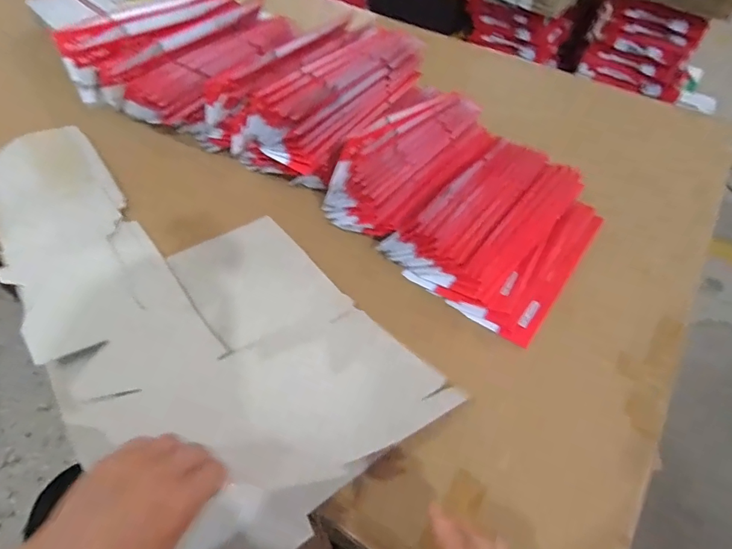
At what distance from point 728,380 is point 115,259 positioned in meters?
1.71

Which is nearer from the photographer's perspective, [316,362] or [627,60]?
[316,362]

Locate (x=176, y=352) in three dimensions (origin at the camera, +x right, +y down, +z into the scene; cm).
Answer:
(-25.4, 10.4, 61.6)

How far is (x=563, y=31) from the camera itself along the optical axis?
6.341 feet

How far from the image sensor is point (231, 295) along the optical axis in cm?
65.4

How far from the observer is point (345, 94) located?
2.444ft

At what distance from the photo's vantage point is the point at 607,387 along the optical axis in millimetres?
601

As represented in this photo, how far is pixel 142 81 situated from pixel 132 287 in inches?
15.39

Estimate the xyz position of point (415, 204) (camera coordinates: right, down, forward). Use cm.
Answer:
(7.8, -11.0, 73.0)

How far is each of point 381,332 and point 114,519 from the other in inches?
15.83

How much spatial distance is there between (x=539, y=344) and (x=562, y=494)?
0.672ft

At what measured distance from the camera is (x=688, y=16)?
159.6 centimetres

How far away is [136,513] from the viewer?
27.8 cm

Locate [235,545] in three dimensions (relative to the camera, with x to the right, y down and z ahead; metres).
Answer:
(-0.129, 0.267, 0.454)

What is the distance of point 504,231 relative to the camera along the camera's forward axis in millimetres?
700

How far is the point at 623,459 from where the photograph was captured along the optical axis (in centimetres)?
51.8

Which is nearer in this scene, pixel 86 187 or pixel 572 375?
pixel 572 375

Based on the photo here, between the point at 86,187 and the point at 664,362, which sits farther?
the point at 86,187

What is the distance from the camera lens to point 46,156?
2.563 feet

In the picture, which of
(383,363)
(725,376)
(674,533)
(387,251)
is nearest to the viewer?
(383,363)

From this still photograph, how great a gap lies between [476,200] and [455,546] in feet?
1.62

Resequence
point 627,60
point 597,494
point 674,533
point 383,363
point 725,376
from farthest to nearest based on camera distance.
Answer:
point 627,60 → point 725,376 → point 674,533 → point 383,363 → point 597,494

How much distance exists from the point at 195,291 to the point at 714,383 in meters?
1.59
